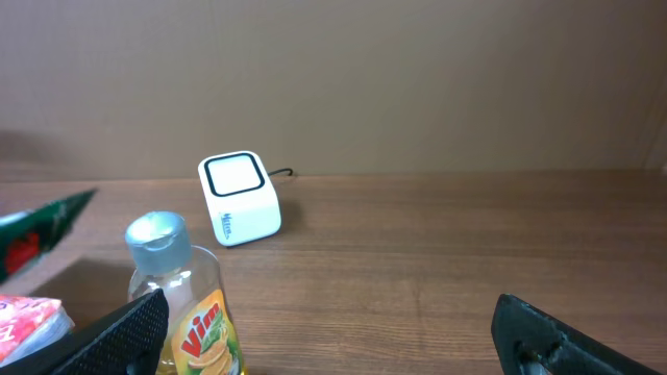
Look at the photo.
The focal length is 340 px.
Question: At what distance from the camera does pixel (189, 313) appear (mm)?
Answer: 198 mm

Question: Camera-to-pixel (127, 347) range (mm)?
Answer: 76 mm

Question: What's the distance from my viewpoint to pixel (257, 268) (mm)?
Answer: 405 mm

